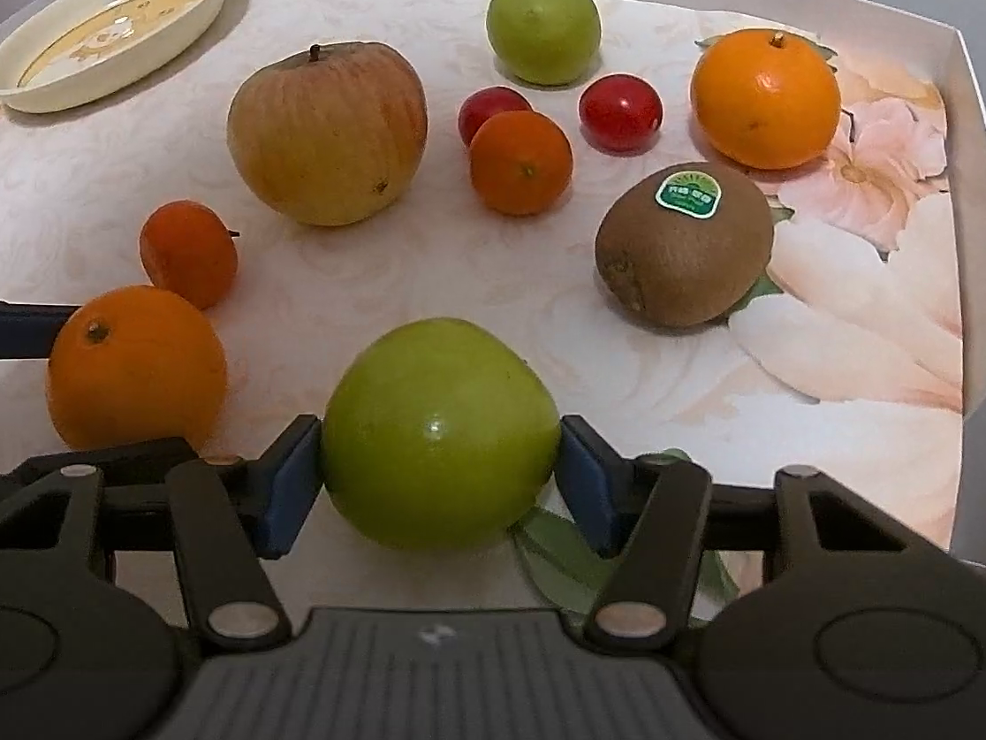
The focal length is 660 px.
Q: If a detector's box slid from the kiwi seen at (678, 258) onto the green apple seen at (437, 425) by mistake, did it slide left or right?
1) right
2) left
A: 2)
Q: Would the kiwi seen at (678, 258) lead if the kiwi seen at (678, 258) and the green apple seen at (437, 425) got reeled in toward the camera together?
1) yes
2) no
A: 2)
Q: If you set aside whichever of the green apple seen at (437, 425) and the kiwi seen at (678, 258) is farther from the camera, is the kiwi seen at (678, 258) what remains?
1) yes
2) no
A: 2)
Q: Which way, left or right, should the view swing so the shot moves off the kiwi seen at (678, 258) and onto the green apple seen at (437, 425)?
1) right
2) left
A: 2)
